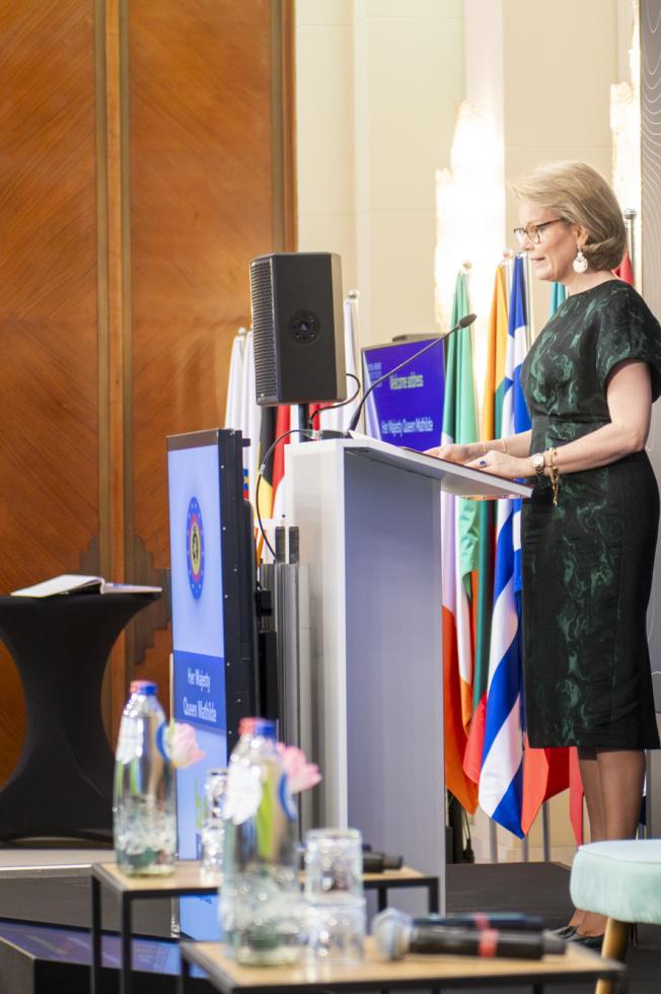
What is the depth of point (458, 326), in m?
5.692
